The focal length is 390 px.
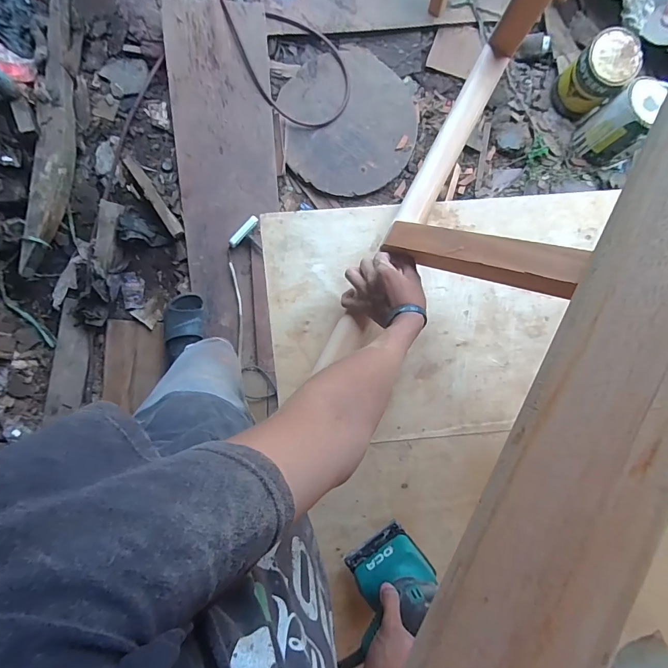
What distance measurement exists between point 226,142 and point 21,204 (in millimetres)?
633

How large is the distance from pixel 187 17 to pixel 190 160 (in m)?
0.398

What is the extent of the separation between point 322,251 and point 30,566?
0.556 metres

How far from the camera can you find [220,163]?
127.0 centimetres

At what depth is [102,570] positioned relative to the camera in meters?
0.124

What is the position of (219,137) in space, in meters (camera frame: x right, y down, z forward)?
(-0.357, -0.613, 1.258)

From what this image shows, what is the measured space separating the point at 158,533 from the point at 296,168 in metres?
1.320

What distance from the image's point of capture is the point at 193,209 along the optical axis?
128.1 cm

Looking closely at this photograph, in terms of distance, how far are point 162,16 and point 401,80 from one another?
744 millimetres

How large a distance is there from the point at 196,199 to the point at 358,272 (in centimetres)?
92.4

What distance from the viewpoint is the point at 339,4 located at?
132.4cm

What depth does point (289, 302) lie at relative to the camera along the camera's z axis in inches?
24.41

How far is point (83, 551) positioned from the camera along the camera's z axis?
0.414ft

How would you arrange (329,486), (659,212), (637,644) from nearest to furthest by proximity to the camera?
(659,212)
(329,486)
(637,644)

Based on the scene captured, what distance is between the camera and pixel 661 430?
4.05 inches

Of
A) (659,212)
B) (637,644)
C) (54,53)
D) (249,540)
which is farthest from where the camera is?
(54,53)

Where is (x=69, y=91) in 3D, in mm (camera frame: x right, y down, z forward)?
(-777, -711, 1200)

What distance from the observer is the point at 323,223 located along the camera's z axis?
631 mm

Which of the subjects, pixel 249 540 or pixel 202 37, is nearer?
pixel 249 540

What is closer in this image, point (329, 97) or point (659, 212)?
point (659, 212)

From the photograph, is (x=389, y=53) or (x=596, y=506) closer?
(x=596, y=506)

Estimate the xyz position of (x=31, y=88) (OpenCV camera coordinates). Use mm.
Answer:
(-867, -701, 1173)

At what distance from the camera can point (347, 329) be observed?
584 millimetres
